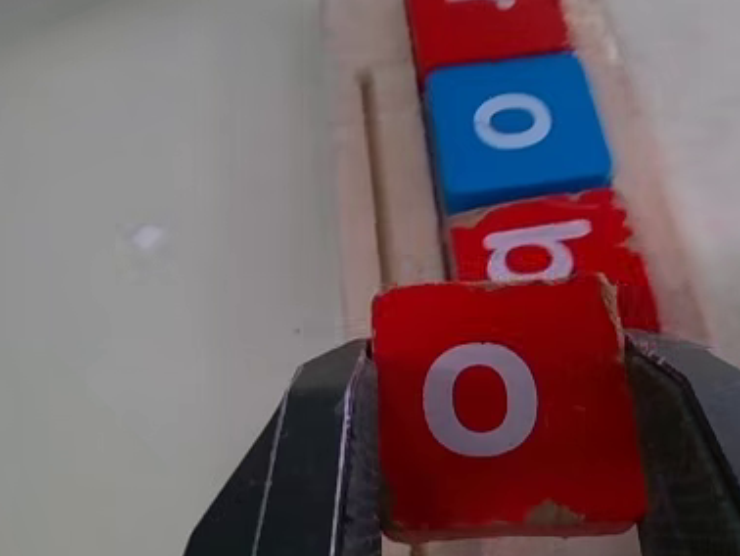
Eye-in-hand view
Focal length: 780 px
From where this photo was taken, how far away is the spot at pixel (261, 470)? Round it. Close to 7 cm.
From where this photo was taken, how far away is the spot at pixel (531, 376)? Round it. Close to 9 cm.
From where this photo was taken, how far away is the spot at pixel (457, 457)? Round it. Close to 9 cm.
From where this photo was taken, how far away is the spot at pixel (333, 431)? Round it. Close to 8 cm.
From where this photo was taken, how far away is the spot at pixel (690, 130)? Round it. Close to 15 cm.
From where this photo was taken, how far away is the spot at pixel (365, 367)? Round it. Close to 9 cm.
